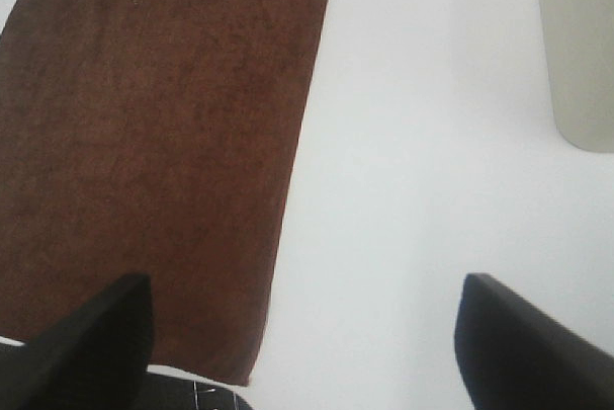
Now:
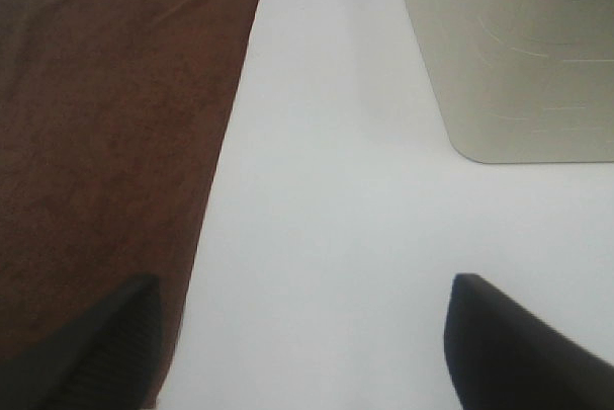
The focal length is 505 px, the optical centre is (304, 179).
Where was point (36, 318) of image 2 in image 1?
hidden
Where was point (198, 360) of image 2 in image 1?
[283, 347]
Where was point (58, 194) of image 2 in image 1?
[152, 172]
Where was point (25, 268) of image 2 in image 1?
[133, 248]
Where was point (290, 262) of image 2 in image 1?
[367, 257]
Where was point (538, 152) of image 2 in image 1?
out of view
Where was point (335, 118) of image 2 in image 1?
[422, 86]
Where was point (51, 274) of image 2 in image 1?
[155, 255]
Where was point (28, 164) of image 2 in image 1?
[123, 136]
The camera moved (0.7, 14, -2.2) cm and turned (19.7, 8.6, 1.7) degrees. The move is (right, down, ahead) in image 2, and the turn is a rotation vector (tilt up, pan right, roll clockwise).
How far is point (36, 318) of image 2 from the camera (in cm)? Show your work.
Same point in image 1: hidden, so can't triangulate
Depth by eye ≈ 37.3 cm
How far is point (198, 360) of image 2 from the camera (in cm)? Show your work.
Same point in image 1: (283, 347)
Lens distortion: small
With the camera's turn undone = (283, 347) rotated by (-19.7, -8.6, -1.7) degrees = (202, 583)
Parallax in y = 583 - 360 = 223 px
Pixels from centre = 583 - 179 = 404 px
Depth = (focal length × move down - pixels from centre × move ahead) / parallax = (505 × 14 - 404 × (-2.2)) / 223 = (7070 - (-888.8)) / 223 = 7958.8 / 223 = 35.7 cm
